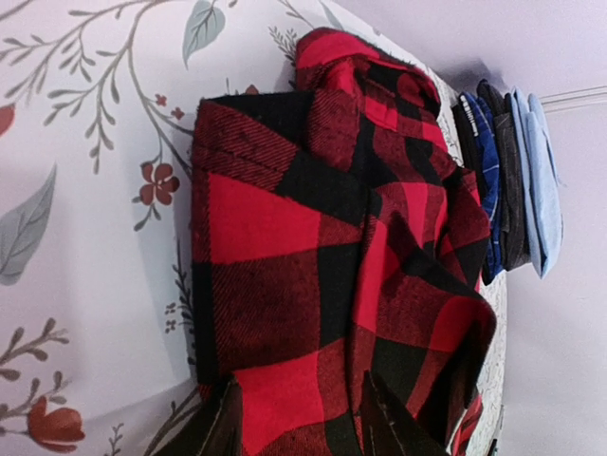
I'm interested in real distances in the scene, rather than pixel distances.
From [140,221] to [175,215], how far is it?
0.037 ft

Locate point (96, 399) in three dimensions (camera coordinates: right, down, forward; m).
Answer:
(-0.054, 0.047, 0.066)

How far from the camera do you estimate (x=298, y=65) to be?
0.421 feet

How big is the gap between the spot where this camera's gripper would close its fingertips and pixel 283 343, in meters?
0.016

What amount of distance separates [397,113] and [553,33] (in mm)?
262

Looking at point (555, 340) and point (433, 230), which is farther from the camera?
point (555, 340)

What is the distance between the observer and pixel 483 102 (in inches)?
12.82

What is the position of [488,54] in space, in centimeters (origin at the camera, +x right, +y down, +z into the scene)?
(22.0, -19.7, 29.9)

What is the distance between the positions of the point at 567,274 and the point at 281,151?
2.453ft

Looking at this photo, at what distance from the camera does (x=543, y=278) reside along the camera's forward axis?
57.0 centimetres

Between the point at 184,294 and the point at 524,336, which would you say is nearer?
the point at 184,294

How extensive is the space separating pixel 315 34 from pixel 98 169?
0.356 feet

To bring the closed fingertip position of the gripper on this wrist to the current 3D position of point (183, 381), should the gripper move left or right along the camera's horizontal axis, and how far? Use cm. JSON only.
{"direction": "left", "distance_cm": 3.6}

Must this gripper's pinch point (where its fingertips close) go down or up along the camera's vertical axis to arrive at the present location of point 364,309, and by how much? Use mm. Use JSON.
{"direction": "up", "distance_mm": 20}

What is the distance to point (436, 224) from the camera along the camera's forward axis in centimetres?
21.2

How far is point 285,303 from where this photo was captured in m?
0.095

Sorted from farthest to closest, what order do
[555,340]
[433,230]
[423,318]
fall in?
[555,340]
[433,230]
[423,318]

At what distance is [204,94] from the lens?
0.101 metres

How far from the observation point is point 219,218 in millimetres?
85

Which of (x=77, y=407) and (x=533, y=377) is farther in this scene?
(x=533, y=377)

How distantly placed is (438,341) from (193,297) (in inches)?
4.80

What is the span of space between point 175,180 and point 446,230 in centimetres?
20.4

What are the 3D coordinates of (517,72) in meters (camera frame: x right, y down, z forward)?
(0.313, -0.218, 0.360)

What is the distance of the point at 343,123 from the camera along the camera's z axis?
0.115 metres

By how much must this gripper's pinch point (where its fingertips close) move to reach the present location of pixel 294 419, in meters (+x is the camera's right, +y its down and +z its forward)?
(-0.002, 0.018, 0.008)

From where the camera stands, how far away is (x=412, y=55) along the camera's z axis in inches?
10.51

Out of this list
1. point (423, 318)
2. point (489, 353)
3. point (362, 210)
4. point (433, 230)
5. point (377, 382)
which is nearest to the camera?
point (377, 382)
